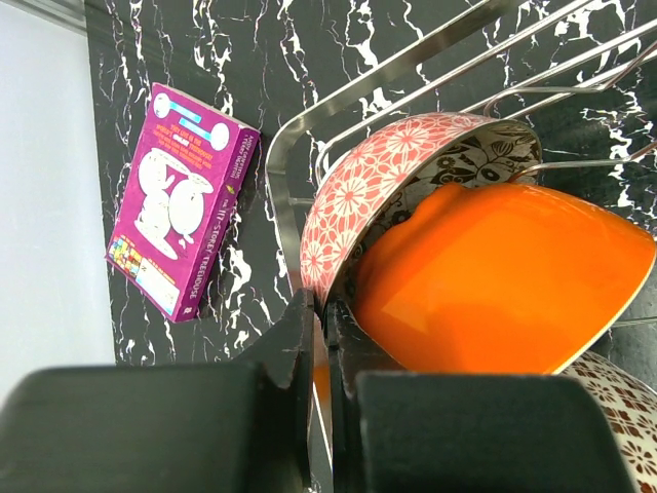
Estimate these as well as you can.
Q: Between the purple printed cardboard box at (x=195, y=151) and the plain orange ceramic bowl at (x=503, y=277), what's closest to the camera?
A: plain orange ceramic bowl
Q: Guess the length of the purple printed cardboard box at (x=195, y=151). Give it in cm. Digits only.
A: 19.6
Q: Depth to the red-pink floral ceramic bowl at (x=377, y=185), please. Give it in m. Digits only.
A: 0.128
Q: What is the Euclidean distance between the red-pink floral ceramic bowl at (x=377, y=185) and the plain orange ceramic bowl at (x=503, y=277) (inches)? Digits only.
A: 1.9
